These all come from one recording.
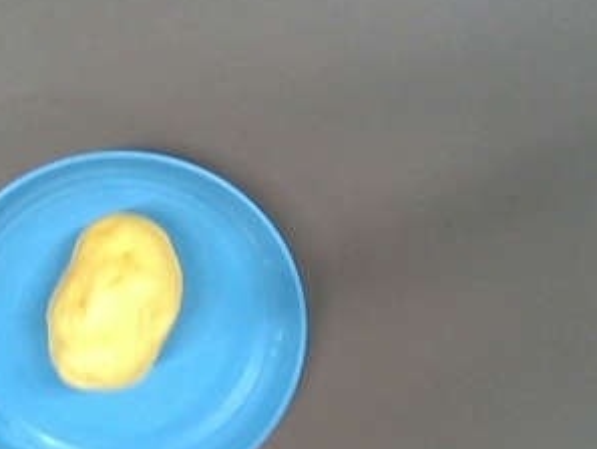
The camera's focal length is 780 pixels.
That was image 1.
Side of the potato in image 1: left.
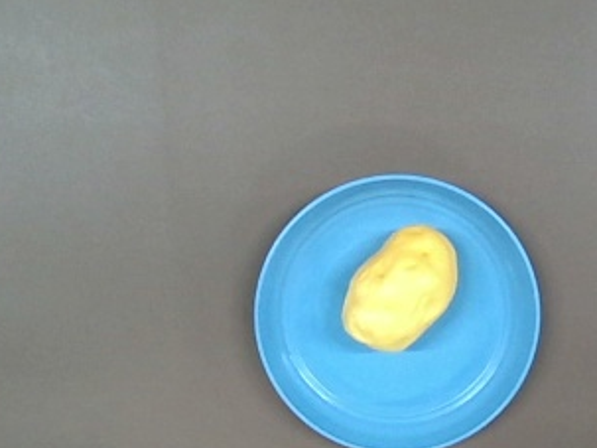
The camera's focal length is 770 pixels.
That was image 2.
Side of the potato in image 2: right.
